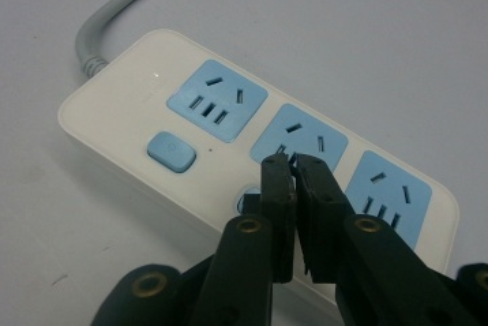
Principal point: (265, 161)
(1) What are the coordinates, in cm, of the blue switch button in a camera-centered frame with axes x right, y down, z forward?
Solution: (-3.7, -0.5, 11.6)
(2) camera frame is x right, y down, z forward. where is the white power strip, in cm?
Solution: (-5.0, -2.5, 12.5)
